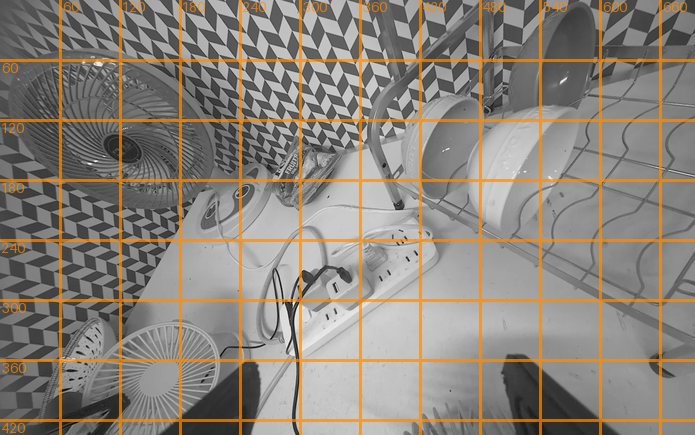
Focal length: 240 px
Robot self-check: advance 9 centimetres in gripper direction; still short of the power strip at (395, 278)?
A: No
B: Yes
B: Yes
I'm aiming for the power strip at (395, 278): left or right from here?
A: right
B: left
A: right
